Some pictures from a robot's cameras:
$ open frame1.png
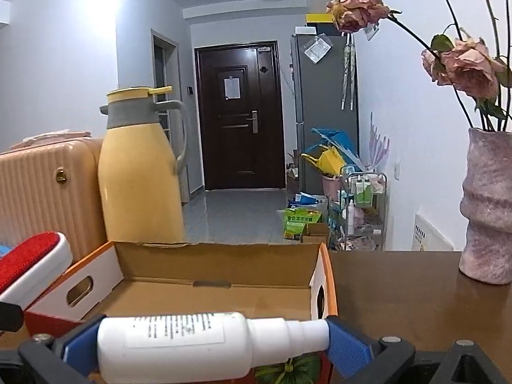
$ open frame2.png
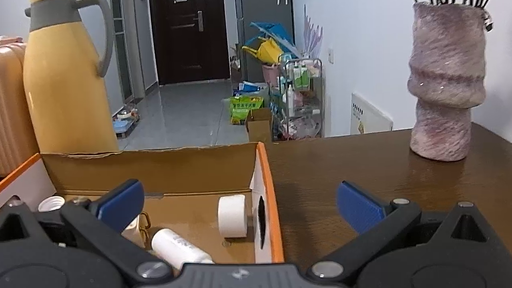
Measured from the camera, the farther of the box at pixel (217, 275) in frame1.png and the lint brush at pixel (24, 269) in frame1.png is the box.
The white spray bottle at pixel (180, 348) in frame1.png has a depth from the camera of 4.4 in.
